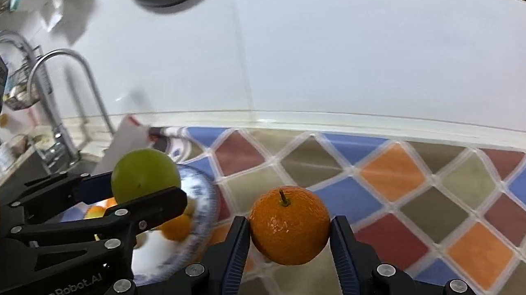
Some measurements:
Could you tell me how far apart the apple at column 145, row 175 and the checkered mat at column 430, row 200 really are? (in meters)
0.286m.
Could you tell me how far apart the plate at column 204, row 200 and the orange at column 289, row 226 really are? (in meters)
0.204m.
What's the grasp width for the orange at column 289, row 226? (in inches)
1.5in.
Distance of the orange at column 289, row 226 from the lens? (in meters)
0.110m.
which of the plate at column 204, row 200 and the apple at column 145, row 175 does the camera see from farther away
The plate.
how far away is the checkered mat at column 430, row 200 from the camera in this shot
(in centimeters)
26.1cm.
